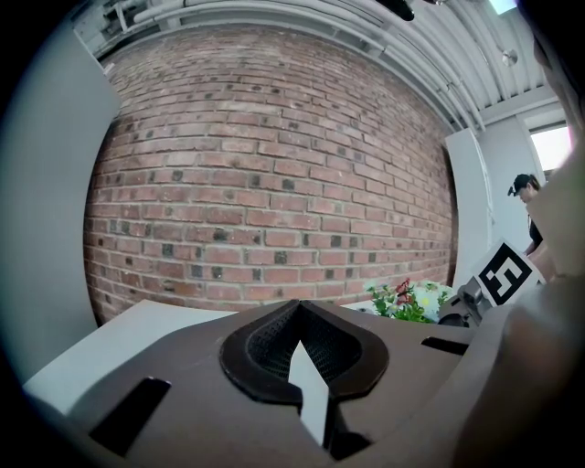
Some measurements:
<question>Which of point (x=283, y=306) or point (x=320, y=224) is the shorter distance from the camera?
[a] point (x=283, y=306)
[b] point (x=320, y=224)</question>
<answer>a</answer>
<question>Which of point (x=308, y=122) or point (x=187, y=249) is the shorter distance from the camera?
[a] point (x=187, y=249)
[b] point (x=308, y=122)</question>
<answer>a</answer>
<question>I'd like the distance from the camera to point (x=198, y=184).
[a] 35.6 cm
[b] 16.9 cm</question>
<answer>a</answer>
<question>Need depth of point (x=229, y=169) from the camera.
[a] 37.9 cm
[b] 20.4 cm
[c] 70.3 cm</question>
<answer>a</answer>
<question>how about point (x=259, y=240), is it farther than 20 cm from the camera
[a] Yes
[b] No</question>
<answer>a</answer>
<question>I want to know how far point (x=229, y=169) is from point (x=198, y=184).
[a] 4.9 cm
[b] 10.5 cm
[c] 7.2 cm</question>
<answer>b</answer>
